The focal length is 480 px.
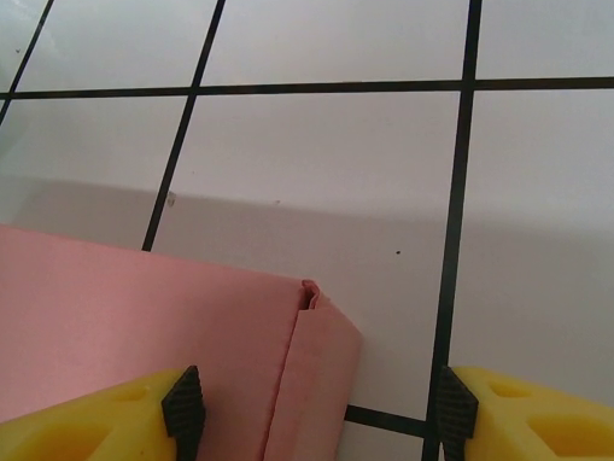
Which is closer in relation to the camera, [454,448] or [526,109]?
[454,448]

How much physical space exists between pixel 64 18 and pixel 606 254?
0.24 meters

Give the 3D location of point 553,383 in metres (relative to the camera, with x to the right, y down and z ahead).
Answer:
(0.059, 0.036, 0.114)

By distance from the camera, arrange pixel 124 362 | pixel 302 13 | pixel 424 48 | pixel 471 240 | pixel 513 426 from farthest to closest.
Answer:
1. pixel 302 13
2. pixel 424 48
3. pixel 471 240
4. pixel 124 362
5. pixel 513 426

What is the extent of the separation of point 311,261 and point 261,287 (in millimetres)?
44

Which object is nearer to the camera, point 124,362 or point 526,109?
point 124,362

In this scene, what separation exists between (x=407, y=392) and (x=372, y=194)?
57 mm

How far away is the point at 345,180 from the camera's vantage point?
0.487 feet

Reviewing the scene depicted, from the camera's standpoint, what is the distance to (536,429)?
2.75 inches

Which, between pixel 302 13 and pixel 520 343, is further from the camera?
pixel 302 13

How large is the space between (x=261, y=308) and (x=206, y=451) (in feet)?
0.10

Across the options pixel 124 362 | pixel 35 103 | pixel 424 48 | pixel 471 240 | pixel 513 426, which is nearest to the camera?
pixel 513 426

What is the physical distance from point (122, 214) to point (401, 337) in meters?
0.11

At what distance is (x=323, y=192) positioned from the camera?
5.87 inches

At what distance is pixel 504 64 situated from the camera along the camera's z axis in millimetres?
144

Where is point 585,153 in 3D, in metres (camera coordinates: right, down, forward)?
(0.076, -0.021, 0.128)

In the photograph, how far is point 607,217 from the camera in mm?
121

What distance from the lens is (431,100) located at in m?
0.15

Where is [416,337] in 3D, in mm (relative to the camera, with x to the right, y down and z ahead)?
(29, 28, 127)

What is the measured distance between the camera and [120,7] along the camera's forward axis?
0.693 ft

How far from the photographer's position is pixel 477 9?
153 mm

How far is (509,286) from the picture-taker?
0.406 feet

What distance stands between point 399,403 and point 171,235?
0.297ft
